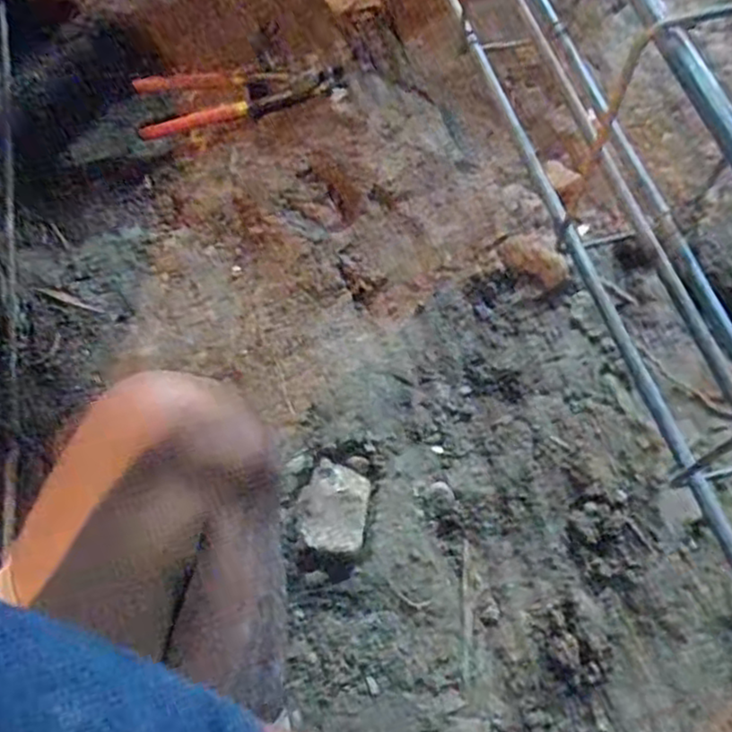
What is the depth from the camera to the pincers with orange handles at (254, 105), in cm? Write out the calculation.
Opposite edges: (138, 134), (343, 70)
True size across the line of sight ≈ 24.0 cm
Size in the image = √((343 − 138)² + (134 − 70)²) = 215 px
Focal length ≈ 710 px
Depth = focal length × true size / size in the image = 710 × 24.0 / 215 = 79.3 cm
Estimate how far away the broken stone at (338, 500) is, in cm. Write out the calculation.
Opposite edges: (326, 458), (326, 552)
True size across the line of sight ≈ 8.2 cm
Size in the image = 552 − 458 = 94 px
Depth = focal length × true size / size in the image = 710 × 8.2 / 94 = 61.9 cm
